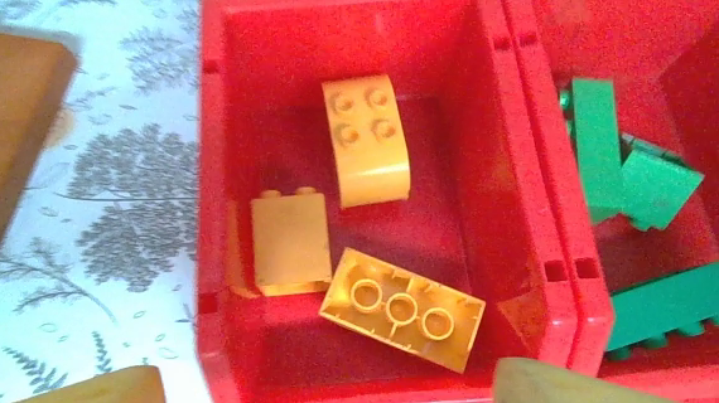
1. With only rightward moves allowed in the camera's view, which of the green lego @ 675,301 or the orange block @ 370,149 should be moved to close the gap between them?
the orange block
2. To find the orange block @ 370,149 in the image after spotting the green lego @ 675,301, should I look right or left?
left
